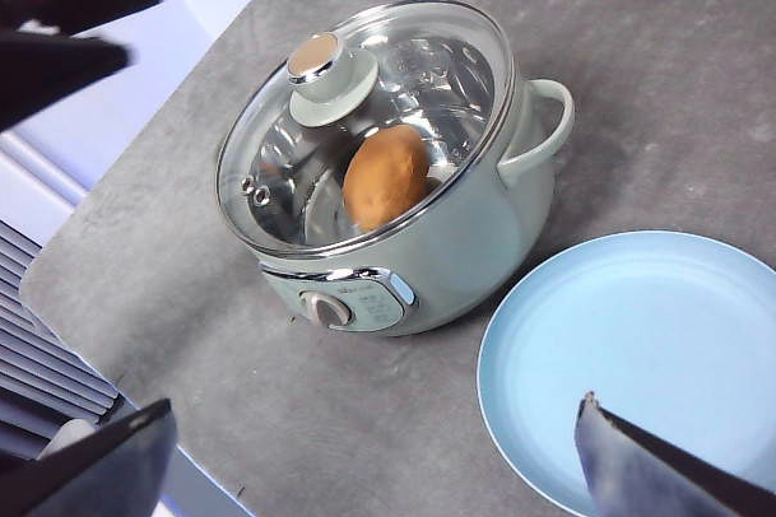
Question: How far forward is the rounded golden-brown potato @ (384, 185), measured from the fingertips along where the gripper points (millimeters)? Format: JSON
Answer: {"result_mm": 318}

